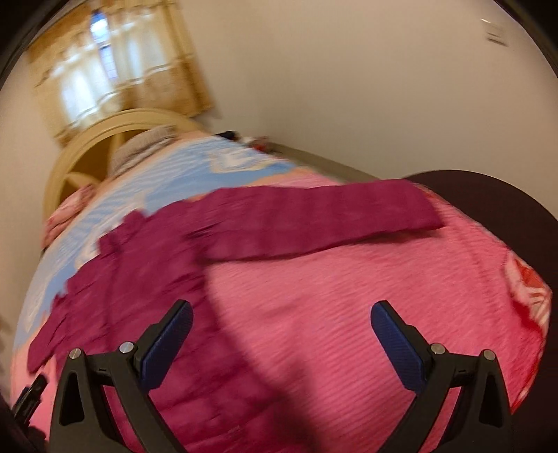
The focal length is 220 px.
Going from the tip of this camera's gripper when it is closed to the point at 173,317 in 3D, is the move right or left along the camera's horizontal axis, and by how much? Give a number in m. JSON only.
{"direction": "left", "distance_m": 0.052}

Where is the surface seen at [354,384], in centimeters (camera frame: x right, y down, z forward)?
(6.0, 12.0, 14.0)

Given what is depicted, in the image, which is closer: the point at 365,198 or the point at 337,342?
the point at 337,342

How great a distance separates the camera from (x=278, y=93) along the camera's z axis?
141.3cm

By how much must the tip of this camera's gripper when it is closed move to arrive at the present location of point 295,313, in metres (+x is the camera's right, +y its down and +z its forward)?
(0.012, 0.037, 0.075)

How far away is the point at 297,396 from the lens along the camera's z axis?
14.7cm

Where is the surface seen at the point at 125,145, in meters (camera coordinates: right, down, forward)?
(-1.201, -0.719, 1.199)

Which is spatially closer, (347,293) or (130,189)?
(347,293)

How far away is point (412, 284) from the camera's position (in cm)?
19.1

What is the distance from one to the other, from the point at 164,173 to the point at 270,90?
1.260 m

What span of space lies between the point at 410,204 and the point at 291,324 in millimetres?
211

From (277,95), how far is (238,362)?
1800 mm

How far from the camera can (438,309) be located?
16.3 centimetres

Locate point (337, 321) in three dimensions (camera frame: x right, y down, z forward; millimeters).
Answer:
(52, 76, 186)

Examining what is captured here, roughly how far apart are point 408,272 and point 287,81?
1.585m

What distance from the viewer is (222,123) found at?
172.4 centimetres

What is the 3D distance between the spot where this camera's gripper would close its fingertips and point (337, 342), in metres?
0.085

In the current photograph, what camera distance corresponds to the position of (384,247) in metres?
0.235

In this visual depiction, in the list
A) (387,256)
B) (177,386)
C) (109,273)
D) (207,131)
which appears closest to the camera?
(177,386)

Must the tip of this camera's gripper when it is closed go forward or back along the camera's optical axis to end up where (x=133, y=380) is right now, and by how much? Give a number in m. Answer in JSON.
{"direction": "back", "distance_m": 0.084}

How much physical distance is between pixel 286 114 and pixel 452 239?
1.675m

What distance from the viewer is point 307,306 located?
0.676 ft

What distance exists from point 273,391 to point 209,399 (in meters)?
0.065

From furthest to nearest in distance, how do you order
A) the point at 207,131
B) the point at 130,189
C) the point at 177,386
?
1. the point at 207,131
2. the point at 130,189
3. the point at 177,386

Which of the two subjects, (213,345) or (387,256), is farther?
(387,256)

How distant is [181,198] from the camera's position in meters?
0.501

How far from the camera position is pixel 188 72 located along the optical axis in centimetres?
125.3
